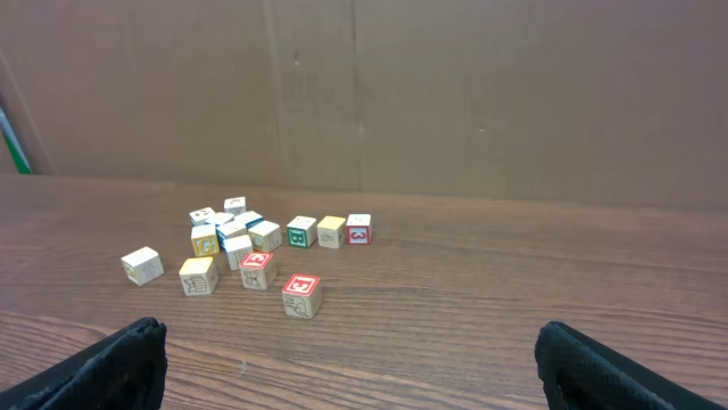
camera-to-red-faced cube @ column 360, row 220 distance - 19.3 inches.
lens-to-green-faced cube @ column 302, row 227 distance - 19.2 inches.
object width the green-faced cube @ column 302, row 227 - 1.5 inches.
